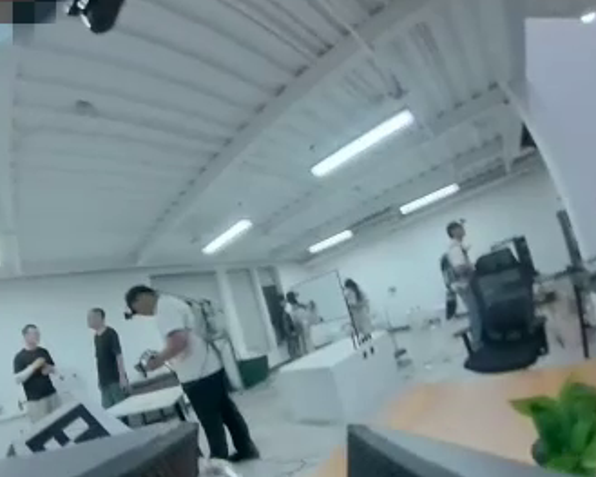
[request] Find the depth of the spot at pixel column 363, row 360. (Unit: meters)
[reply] Depth: 2.83 m.
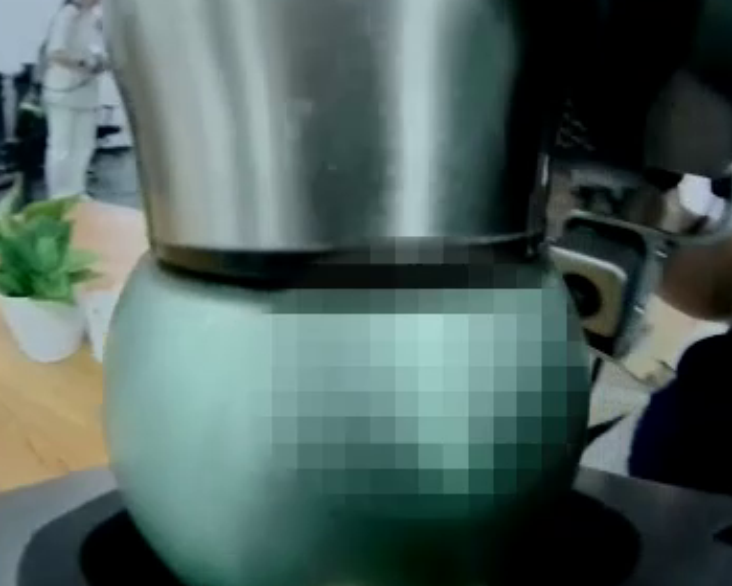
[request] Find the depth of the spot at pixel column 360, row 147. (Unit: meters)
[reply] Depth: 0.04 m.
